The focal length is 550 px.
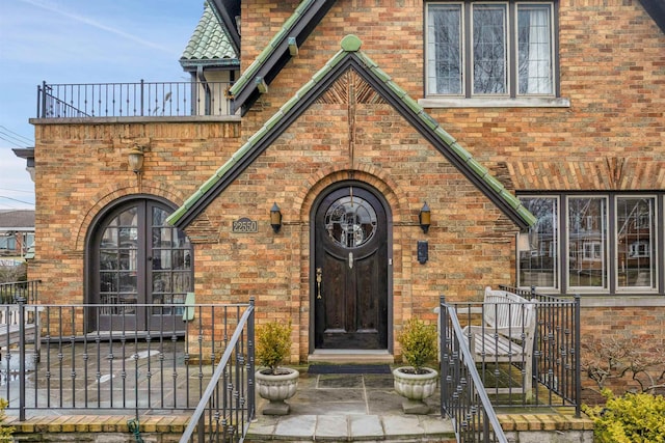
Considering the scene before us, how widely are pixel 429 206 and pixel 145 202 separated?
5534mm

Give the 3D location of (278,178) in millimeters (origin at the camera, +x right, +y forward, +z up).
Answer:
(-752, 7684, 599)

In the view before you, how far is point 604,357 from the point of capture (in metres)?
8.45

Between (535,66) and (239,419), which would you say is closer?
(239,419)

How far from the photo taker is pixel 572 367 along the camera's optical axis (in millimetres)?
5824

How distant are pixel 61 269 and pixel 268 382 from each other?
613 centimetres

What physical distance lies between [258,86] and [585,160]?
5423 mm

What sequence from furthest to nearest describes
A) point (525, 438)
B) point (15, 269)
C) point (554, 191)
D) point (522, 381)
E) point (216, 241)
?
point (15, 269), point (554, 191), point (216, 241), point (522, 381), point (525, 438)

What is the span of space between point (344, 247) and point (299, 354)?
5.45 ft

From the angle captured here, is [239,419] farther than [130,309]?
No

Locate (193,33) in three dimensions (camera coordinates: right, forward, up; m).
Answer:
(-3.35, 13.19, 4.54)

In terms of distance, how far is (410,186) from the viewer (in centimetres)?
770

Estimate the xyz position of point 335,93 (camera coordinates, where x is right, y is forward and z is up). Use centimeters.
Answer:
(4, 766, 179)

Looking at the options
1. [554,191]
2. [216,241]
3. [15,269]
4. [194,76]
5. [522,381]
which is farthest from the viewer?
[15,269]

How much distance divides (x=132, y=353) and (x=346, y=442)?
5047mm

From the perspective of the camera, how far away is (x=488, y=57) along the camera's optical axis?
9.12 metres

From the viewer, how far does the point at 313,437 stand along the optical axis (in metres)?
5.17

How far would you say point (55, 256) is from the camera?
32.6 feet

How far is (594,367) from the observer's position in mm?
8062

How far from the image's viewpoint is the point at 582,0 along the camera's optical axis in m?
8.97

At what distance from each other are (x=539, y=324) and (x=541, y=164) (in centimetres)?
372

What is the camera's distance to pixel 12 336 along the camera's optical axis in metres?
7.88

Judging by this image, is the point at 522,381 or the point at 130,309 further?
the point at 130,309
